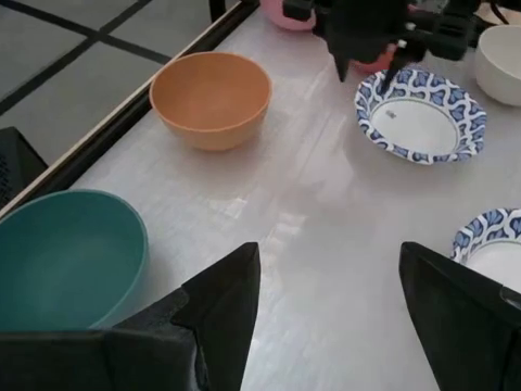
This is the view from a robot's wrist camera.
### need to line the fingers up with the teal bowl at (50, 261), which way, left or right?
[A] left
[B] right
[A] left

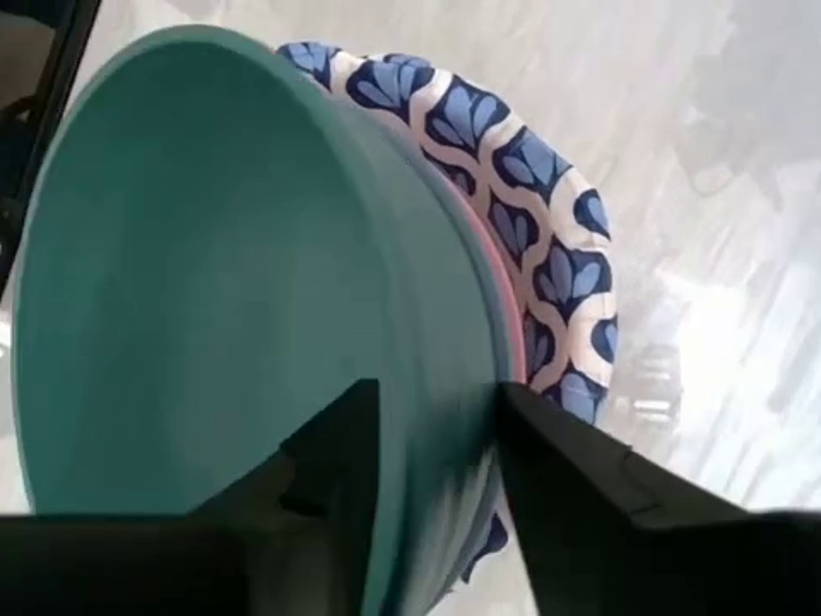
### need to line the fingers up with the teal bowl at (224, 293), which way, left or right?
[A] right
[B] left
[B] left

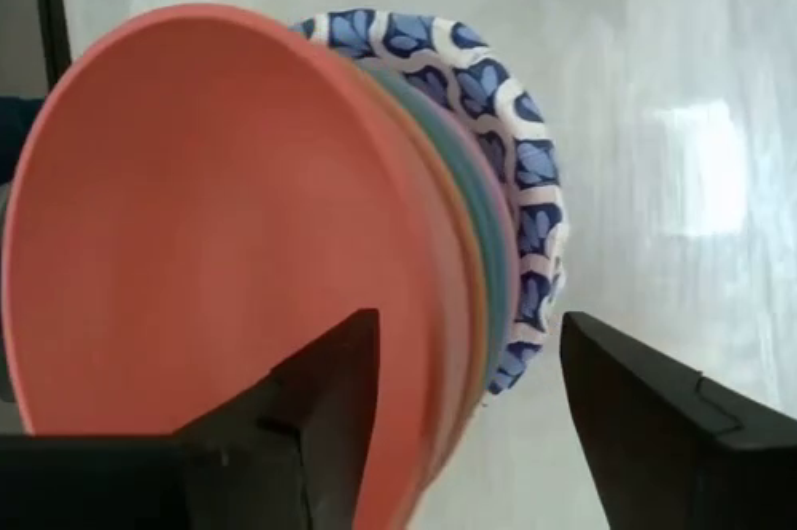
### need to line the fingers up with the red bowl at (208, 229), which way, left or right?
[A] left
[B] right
[A] left

